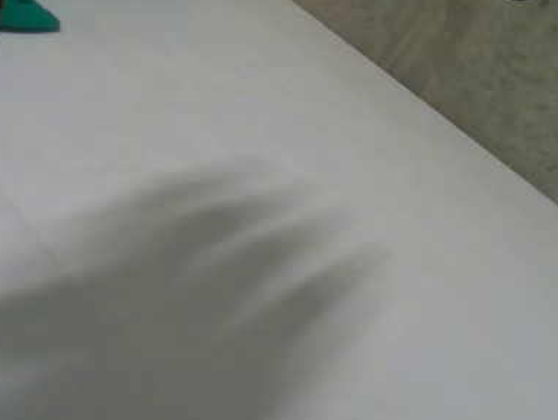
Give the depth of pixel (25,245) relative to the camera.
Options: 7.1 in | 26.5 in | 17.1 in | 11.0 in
7.1 in
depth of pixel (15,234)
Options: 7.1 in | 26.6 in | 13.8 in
7.1 in
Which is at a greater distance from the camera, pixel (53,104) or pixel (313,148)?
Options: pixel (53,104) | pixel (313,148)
pixel (313,148)
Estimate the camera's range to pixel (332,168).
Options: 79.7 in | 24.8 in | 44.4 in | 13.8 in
13.8 in
